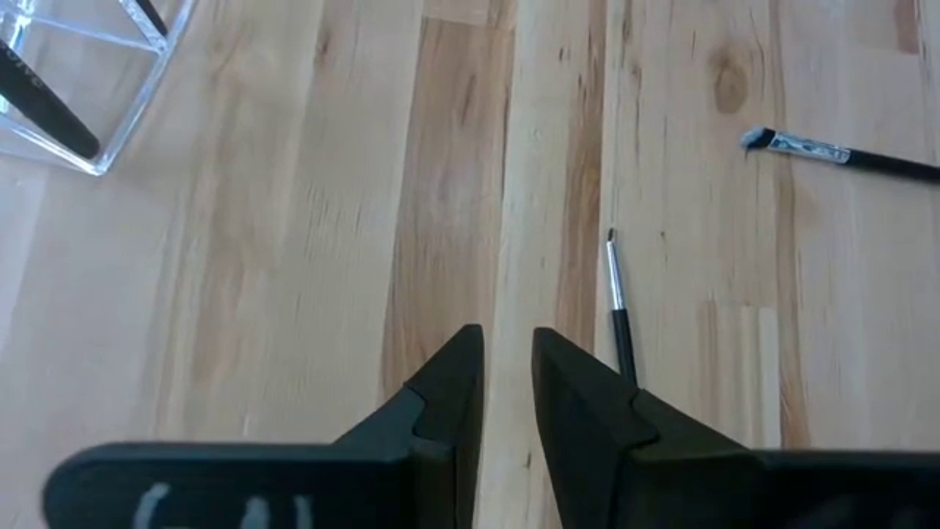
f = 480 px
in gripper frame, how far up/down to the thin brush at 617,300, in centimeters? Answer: down: 2.7
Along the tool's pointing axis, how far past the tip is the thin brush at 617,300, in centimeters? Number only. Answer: 9.1
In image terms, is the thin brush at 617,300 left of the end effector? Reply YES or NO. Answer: NO.
